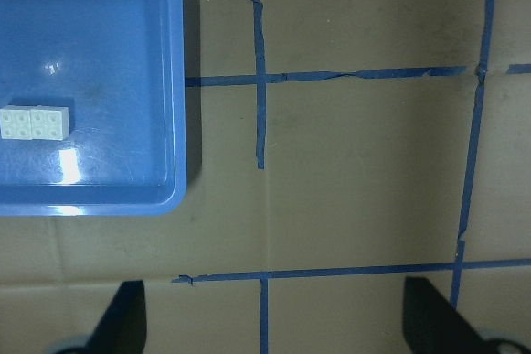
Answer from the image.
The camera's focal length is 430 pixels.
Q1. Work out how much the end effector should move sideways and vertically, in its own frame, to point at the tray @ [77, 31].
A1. left: 18.0 cm; up: 13.2 cm

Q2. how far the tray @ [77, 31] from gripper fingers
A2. roughly 36.6 cm

